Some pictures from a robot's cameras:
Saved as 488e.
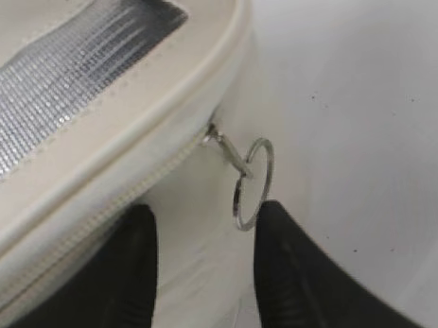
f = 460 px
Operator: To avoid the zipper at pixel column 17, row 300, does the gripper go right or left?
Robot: Right
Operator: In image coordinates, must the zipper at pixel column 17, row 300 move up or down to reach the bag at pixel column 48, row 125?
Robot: Up
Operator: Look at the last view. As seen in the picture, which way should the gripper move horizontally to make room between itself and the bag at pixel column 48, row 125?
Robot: Right
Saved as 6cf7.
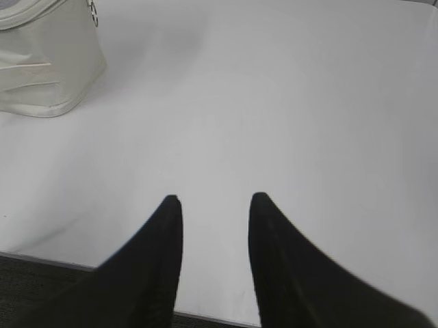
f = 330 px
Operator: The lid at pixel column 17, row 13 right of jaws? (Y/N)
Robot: N
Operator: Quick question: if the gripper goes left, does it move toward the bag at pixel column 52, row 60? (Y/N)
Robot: Y
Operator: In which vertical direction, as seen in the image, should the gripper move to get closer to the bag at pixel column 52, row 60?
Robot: Up
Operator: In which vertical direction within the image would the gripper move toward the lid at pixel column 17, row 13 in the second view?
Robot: Up
